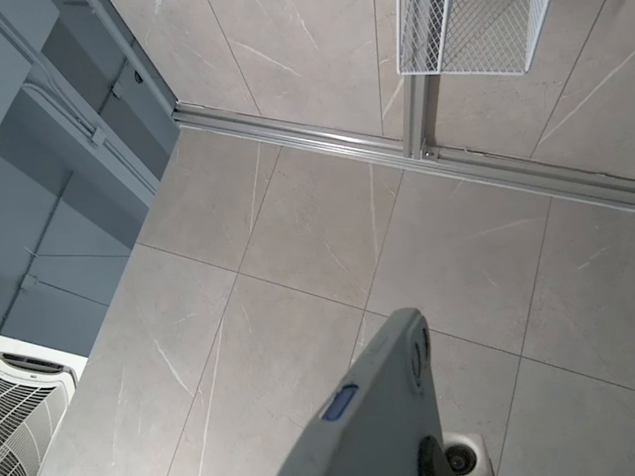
Camera distance of the spot at x=280, y=188?
1: 0.543 metres
2: 0.906 metres

2

How far is the spot at x=97, y=472 from me, looking through this camera?
1: 0.766 metres
2: 0.162 metres
3: 0.353 metres

1

the spot at x=119, y=341 further from lens than the spot at x=418, y=55
1: No
2: Yes

2

distance camera the spot at x=340, y=214
1: 2.364 metres
2: 0.863 metres
3: 1.429 metres

2

Say the depth of the spot at x=142, y=11.
1: 1.377 metres
2: 0.756 metres
3: 2.510 metres
4: 4.575 metres

2

From this vantage point, how far off is the spot at x=400, y=443?
1: 0.073 metres
2: 0.017 metres
3: 0.036 metres
4: 0.149 metres

4

